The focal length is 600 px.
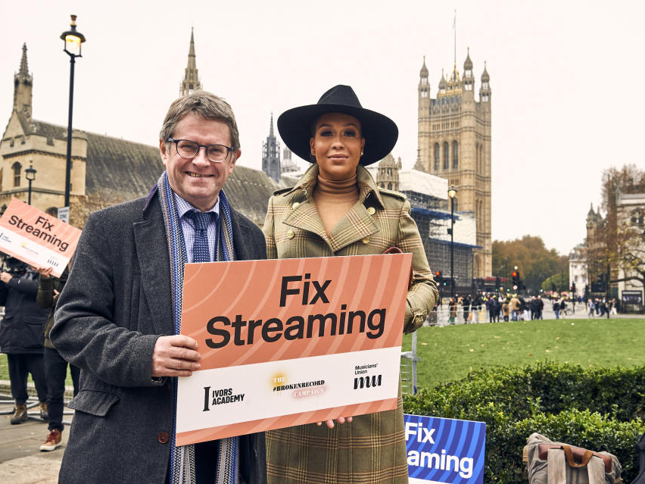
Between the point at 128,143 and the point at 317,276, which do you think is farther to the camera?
the point at 128,143

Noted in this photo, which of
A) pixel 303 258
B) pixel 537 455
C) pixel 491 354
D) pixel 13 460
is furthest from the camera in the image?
pixel 491 354

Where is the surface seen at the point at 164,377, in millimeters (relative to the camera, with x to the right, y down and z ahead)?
(-539, 462, 2039)

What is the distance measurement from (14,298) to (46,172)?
50.1 meters

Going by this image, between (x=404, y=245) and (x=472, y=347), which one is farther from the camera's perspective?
(x=472, y=347)

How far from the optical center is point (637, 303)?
5818 cm

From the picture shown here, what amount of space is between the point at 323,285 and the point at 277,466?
105 cm

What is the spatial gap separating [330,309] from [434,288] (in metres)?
0.88

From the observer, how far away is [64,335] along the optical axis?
6.70 ft

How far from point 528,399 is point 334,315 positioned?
391cm

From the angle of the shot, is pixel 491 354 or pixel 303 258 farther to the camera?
pixel 491 354

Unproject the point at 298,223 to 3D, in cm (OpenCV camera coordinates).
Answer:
(-12, -10, 300)

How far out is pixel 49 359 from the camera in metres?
6.71

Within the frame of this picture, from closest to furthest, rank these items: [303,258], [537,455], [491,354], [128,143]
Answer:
[303,258]
[537,455]
[491,354]
[128,143]

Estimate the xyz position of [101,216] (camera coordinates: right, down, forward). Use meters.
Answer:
(-0.82, -0.09, 2.20)

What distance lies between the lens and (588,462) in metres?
3.76

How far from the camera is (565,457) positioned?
12.5 feet

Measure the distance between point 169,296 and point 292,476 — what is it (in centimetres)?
119

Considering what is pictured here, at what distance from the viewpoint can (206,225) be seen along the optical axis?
2.40 meters

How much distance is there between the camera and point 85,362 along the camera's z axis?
2022 mm

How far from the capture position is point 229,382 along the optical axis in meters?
2.12

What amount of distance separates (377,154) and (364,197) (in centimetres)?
44

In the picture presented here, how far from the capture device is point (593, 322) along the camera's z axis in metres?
31.2
